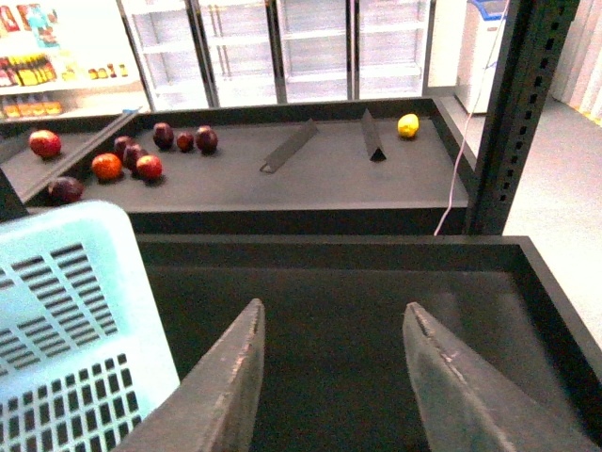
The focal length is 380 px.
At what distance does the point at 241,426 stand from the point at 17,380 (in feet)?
1.38

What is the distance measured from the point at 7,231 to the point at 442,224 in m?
0.74

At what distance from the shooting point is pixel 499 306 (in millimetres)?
659

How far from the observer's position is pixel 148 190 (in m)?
1.09

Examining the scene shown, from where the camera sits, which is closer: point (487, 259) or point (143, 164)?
point (487, 259)

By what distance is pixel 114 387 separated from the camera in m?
0.40

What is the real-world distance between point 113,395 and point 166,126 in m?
1.12

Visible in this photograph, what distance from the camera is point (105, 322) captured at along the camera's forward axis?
38.8 centimetres

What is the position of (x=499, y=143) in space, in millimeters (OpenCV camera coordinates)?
(339, -149, 637)

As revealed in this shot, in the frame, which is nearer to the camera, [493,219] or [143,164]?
[493,219]

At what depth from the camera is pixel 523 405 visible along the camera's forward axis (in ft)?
0.21

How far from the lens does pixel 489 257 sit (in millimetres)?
709

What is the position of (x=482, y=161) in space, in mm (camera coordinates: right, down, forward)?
(329, -126, 678)

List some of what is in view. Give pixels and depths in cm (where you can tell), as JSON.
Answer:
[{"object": "bin wall", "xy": [329, 247]}, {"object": "metal post", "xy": [513, 113], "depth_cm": 59.0}]

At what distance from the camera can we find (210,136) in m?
1.26

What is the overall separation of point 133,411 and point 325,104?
49.81 inches

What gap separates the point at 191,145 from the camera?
131.7cm

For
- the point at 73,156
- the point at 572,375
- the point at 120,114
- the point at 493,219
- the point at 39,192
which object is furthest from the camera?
the point at 120,114
